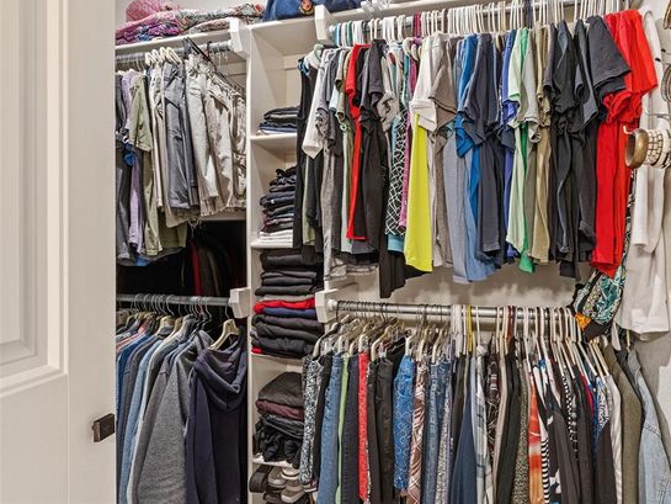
**Distance of the pink knit hat at 149,6 relative to the closet rod at 564,1? Tell me briefly.**
Just about 144 cm.

**Longest side of the red t-shirt at 618,138 — how long? Tell me briefly.**
close to 62 cm

**How long is the folded blanket at 181,21 physically? Tell me briefly.**
I'd say 51 cm.

